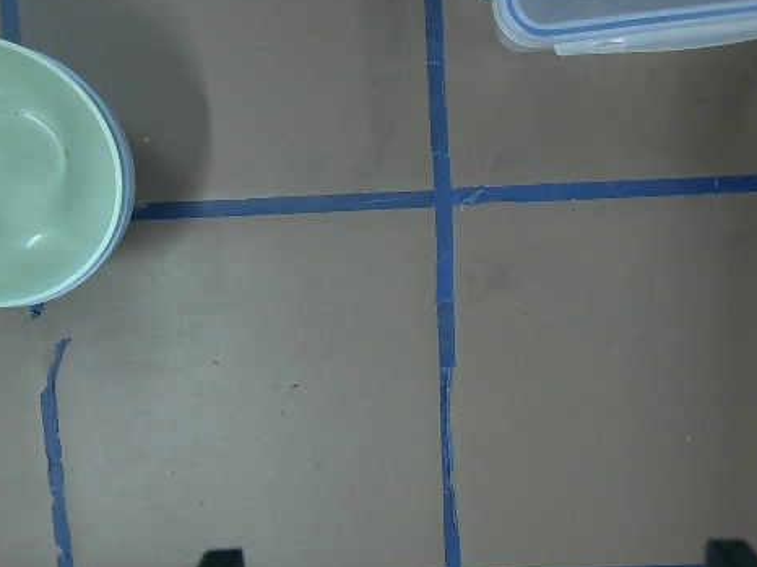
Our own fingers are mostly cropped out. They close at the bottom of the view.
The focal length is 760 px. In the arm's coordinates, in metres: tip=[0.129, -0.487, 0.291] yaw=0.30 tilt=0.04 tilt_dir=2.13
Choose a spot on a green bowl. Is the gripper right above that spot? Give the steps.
Green bowl: at (12, 163)
Spot straight below the gripper: (441, 350)
Gap right in the image ~ -0.244 m
Gap up in the image ~ 0.117 m
Image right, in the arm's axes = (cos(yaw), sin(yaw)) = (cos(0.30), sin(0.30)) = (0.955, 0.296)
Image up, in the arm's axes = (-sin(yaw), cos(yaw)) = (-0.296, 0.955)
Move = gap right * image right + gap up * image up = -0.244 * (0.955, 0.296) + 0.117 * (-0.296, 0.955) = (-0.268, 0.040) m
Goal = tip + move = (0.129, -0.487) + (-0.268, 0.040) = (-0.139, -0.447) m
Distance to move = sqrt((-0.268)**2 + 0.040**2) = 0.271 m
Lined up (within 0.02 m)? 0.271 >= 0.02, so no
